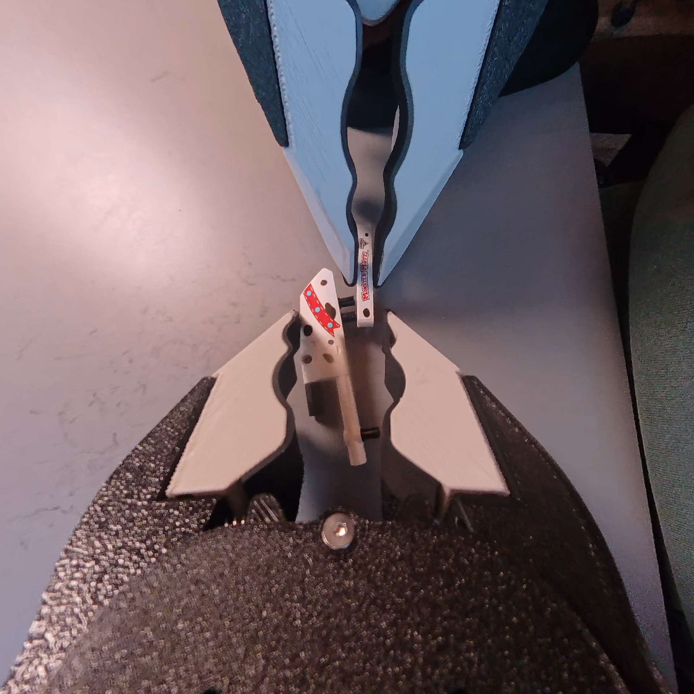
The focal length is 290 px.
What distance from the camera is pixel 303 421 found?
14.8 cm

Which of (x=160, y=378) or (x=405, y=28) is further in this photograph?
(x=160, y=378)

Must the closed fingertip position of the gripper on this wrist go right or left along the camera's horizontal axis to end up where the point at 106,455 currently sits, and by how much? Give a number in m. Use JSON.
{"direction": "left", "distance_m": 0.120}

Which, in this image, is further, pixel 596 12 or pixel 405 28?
pixel 596 12

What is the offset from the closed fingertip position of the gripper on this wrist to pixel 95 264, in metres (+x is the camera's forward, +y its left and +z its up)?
(0.012, 0.142, 0.032)

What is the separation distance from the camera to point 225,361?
6.04 inches

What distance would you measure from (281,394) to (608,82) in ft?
1.246

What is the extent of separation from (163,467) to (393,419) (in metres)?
0.057

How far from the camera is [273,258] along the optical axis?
0.164 metres

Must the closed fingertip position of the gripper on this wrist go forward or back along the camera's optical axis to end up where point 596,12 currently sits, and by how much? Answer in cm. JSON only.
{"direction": "forward", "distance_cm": 2.0}

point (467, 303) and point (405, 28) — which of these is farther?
point (467, 303)

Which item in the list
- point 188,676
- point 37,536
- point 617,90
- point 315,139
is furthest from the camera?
point 617,90

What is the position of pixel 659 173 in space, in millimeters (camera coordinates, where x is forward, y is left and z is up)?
(145, -156, 86)

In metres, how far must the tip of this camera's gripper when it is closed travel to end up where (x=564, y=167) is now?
0.159

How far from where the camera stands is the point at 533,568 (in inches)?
2.00

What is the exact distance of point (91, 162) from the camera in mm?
177

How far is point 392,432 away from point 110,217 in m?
0.202

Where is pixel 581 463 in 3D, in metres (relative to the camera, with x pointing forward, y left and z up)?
(0.141, -0.114, -0.057)

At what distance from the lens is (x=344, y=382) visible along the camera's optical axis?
0.136 m

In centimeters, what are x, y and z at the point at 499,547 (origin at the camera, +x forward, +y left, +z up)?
(5.3, -2.8, -3.7)

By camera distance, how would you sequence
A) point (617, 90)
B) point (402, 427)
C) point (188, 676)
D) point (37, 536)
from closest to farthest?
point (188, 676), point (402, 427), point (37, 536), point (617, 90)

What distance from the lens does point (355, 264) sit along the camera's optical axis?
135 mm

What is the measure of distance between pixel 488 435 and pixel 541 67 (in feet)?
0.754

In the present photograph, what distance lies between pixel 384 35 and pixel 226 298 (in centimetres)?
14.3

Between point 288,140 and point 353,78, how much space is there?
0.028m

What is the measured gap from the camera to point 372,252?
14.9 centimetres

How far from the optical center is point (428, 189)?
112mm
